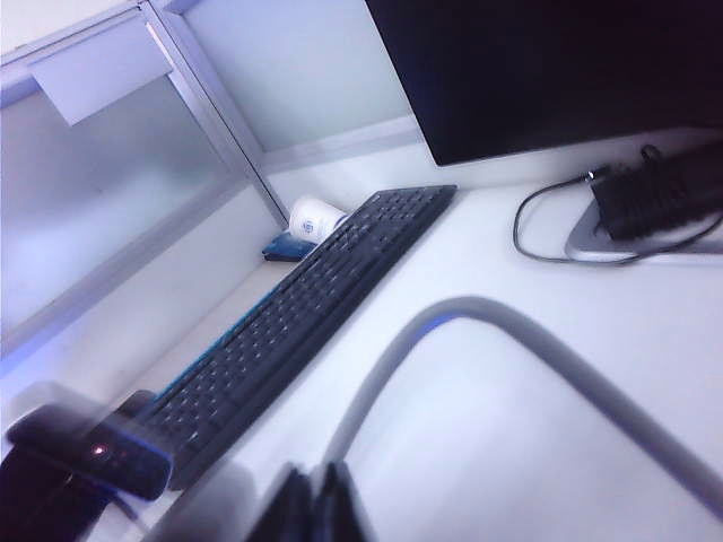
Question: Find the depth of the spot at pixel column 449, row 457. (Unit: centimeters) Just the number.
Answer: 33.0

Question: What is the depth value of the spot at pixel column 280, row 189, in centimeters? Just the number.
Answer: 89.0

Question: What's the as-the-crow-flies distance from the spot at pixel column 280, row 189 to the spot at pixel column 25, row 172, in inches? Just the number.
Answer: 14.4

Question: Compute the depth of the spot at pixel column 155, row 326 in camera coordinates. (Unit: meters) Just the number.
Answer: 0.785

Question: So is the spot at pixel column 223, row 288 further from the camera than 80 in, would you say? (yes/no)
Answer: No.

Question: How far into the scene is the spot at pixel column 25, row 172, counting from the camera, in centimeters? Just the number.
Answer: 68.2

